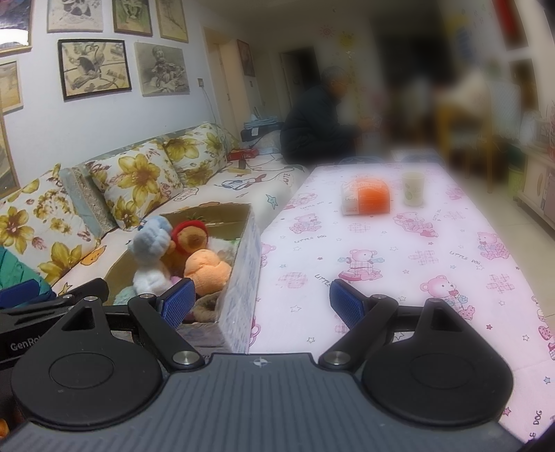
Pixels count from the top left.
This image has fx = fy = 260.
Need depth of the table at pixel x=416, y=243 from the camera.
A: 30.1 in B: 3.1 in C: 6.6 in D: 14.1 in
D: 14.1 in
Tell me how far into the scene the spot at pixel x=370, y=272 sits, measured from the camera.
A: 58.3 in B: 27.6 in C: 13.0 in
C: 13.0 in
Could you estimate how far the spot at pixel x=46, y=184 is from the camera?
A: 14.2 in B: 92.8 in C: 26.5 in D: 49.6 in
C: 26.5 in
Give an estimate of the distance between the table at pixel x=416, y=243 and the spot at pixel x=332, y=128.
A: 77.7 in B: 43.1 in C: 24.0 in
B: 43.1 in
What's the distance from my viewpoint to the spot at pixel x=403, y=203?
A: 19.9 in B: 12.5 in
A: 19.9 in
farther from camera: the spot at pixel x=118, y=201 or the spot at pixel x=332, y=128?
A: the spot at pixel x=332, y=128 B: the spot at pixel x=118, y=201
A: the spot at pixel x=332, y=128
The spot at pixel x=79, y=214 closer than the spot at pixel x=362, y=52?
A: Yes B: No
A: Yes
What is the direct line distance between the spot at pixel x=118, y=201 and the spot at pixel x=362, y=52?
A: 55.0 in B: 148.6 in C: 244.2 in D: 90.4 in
B: 148.6 in
